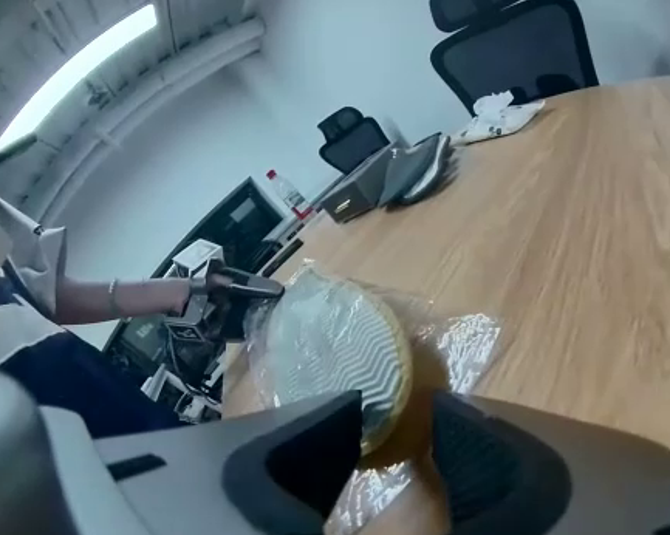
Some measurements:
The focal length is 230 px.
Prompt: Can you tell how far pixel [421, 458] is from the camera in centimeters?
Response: About 8.3 cm from the camera.

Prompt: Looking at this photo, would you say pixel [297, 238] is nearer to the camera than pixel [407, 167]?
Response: Nope

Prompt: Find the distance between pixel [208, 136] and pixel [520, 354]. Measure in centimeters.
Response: The distance is about 320.2 cm.

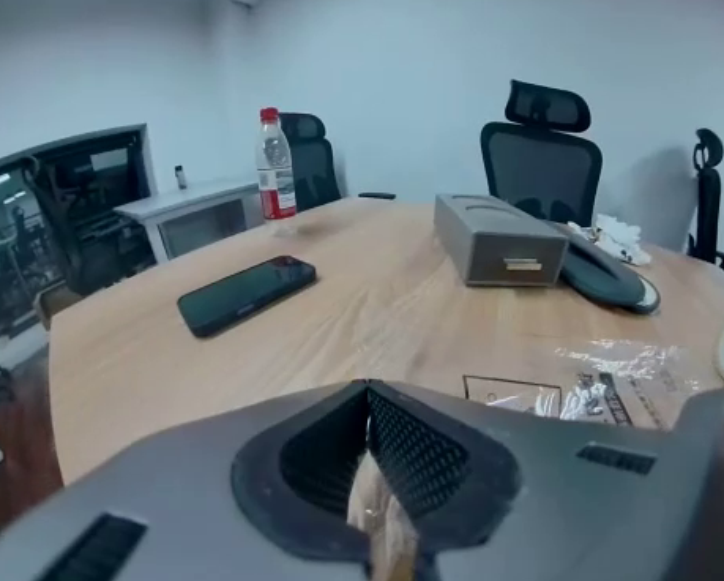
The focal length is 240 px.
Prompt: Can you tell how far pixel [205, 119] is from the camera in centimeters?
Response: About 161.6 cm from the camera.

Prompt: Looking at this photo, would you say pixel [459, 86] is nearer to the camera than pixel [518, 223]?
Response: Nope

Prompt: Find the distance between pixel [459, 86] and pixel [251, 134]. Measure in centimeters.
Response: The distance is about 167.2 cm.

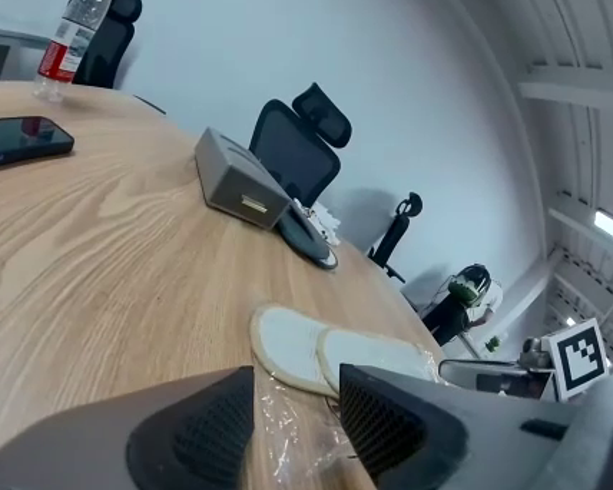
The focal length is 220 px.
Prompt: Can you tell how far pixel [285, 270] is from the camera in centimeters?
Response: About 29.7 cm from the camera.

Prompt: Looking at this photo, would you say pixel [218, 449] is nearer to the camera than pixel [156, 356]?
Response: Yep

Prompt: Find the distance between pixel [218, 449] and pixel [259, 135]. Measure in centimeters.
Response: The distance is about 95.7 cm.

